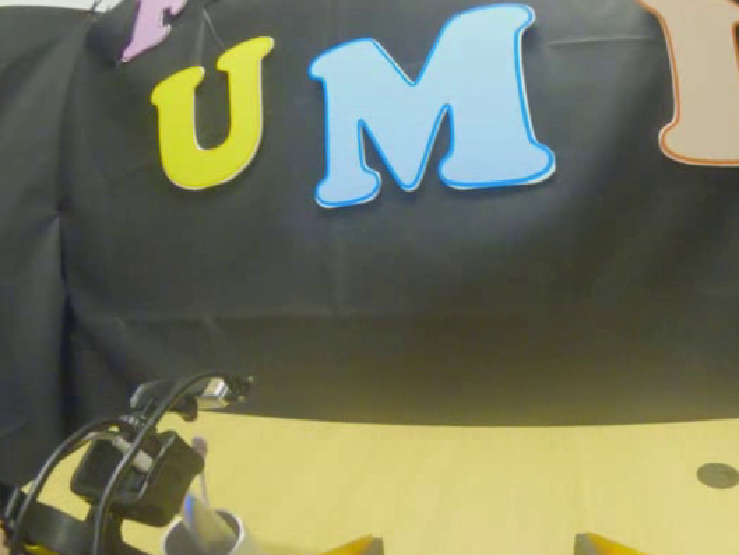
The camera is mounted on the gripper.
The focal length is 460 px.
Measured from the camera, the point at (639, 487) is 35.4 cm away.
Measured from the camera, the point at (152, 202) is 82.4 cm away.
Measured from the camera, the point at (418, 473) is 48.9 cm away.
Measured from the camera, the point at (319, 459) is 56.2 cm away.
Measured from the camera, the point at (630, 253) is 46.1 cm away.
Measured from the camera, the point at (369, 311) is 64.9 cm away.
The camera's distance to the point at (552, 435) comes out to 51.4 cm.
The straight-line distance between the point at (152, 202) and the point at (630, 253) is 84.2 cm.
